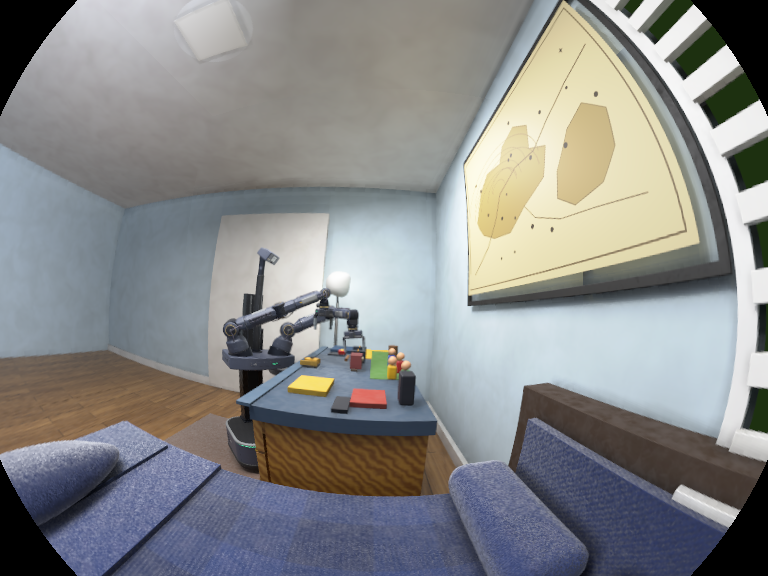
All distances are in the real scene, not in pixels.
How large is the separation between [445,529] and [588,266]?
0.883m

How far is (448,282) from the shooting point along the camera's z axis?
7.820 feet

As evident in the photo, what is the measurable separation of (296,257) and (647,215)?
2.974m

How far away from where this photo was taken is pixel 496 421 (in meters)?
1.163

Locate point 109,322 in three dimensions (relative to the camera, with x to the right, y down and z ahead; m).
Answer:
(-5.035, 0.633, 2.639)

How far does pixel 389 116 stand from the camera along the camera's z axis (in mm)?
1709

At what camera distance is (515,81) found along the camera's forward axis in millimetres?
859

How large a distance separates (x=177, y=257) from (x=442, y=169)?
3.746 meters

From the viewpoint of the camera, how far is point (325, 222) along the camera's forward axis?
287.2cm

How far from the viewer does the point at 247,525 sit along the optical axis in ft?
1.314

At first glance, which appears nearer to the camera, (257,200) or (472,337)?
(472,337)

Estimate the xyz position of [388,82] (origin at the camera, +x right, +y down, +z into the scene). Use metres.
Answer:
(0.031, -1.409, 1.340)

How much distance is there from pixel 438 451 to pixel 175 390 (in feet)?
9.809

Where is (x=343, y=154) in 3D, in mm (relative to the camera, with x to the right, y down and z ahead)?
(-406, -1339, 2281)

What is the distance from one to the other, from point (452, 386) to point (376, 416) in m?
1.394

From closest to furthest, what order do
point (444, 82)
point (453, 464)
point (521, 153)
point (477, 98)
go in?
point (521, 153)
point (444, 82)
point (477, 98)
point (453, 464)

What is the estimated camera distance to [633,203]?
39.5 centimetres

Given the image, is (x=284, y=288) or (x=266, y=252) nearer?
(x=266, y=252)

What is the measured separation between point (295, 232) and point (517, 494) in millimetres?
3034

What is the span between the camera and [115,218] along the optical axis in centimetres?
264.8

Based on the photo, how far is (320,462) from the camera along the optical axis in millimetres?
762

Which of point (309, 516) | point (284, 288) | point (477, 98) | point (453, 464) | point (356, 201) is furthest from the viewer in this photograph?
point (356, 201)

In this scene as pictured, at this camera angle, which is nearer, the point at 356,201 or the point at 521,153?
the point at 521,153
